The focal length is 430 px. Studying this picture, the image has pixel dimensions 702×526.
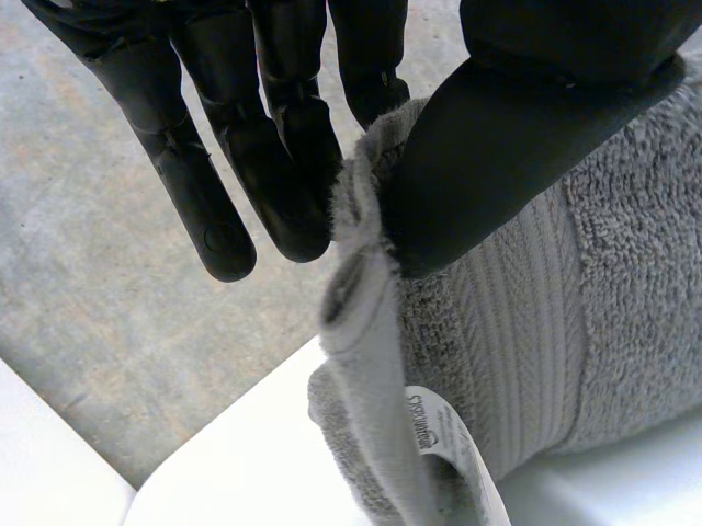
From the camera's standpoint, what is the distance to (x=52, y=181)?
1.726ft

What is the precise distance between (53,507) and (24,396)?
0.147 m

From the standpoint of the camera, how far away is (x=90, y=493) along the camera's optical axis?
0.482 meters

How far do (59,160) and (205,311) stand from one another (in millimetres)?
258

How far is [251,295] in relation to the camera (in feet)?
1.959

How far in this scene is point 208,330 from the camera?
1.922ft

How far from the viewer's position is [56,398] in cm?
54.3

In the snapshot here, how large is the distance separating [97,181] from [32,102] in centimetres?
11.5

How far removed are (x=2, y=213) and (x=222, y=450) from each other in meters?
0.388

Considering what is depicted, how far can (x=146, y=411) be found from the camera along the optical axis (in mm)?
573

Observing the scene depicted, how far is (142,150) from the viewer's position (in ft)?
1.805

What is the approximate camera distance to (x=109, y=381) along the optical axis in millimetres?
558

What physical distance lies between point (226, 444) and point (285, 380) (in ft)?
0.324

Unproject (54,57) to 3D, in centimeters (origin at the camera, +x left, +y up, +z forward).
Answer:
(36.3, 25.5, 52.0)

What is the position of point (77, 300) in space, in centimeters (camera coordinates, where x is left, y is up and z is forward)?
(34.8, -4.3, 54.1)

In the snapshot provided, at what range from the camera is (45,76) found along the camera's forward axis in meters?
0.518

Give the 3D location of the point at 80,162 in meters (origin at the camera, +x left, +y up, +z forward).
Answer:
(0.339, 0.130, 0.533)

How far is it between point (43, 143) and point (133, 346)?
0.904 feet
